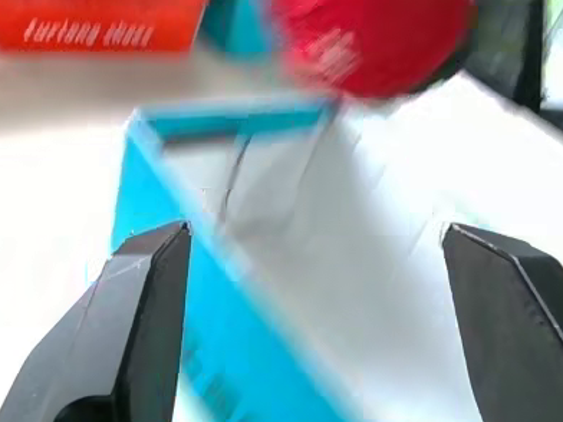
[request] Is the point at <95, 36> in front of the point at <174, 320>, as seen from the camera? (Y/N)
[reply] N
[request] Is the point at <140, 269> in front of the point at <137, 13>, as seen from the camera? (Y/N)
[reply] Y
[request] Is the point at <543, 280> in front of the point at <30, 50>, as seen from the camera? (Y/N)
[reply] Y
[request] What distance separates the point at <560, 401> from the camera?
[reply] 2.6 inches
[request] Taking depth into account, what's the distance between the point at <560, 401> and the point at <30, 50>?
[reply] 11.5 inches
